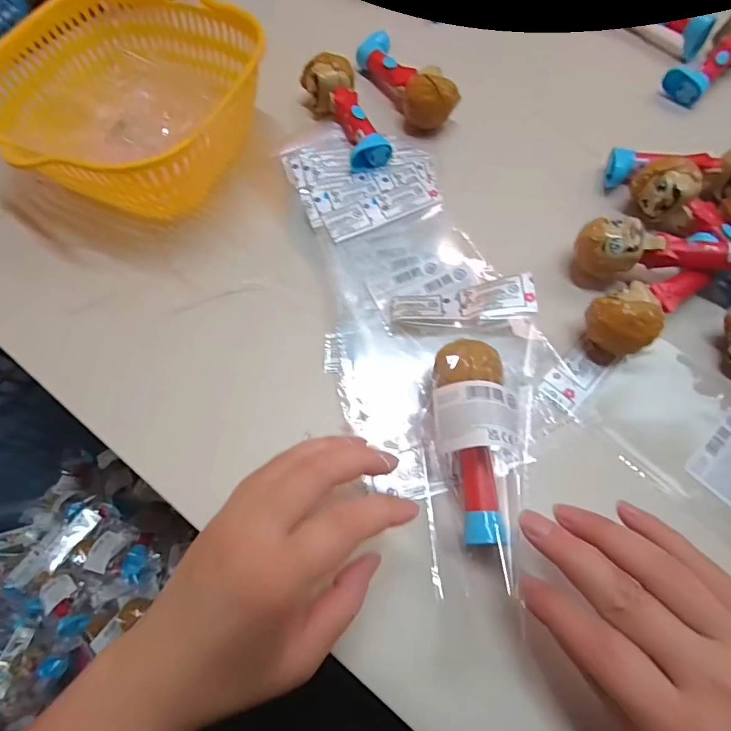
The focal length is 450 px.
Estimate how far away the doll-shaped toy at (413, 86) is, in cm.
41.6
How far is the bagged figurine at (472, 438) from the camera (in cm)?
26.6
